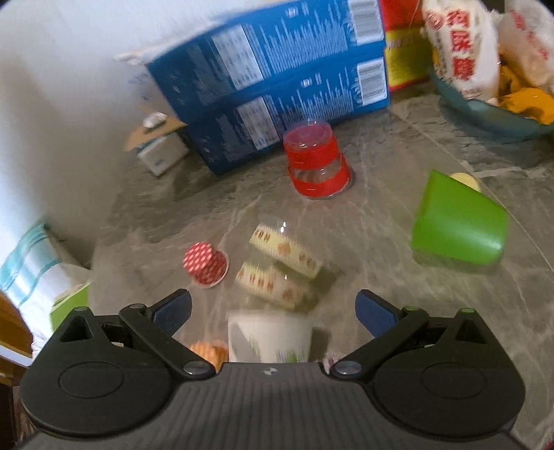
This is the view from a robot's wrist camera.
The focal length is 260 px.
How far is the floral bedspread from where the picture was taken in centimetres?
floral bedspread not found

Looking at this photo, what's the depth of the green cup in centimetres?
16.4

